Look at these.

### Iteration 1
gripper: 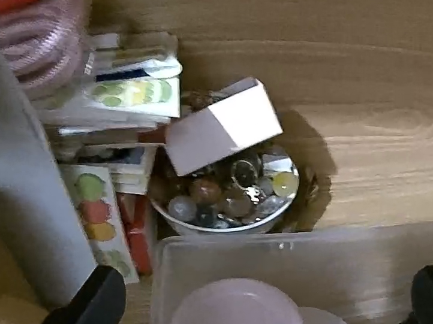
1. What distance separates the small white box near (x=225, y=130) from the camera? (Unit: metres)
0.220m

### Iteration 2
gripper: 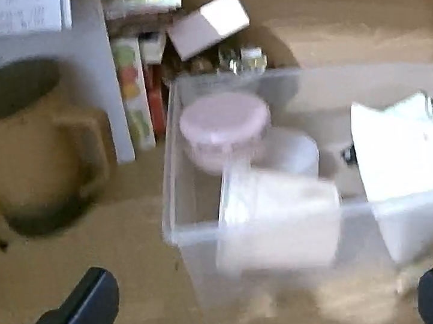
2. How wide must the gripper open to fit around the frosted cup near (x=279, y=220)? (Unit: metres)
0.060m
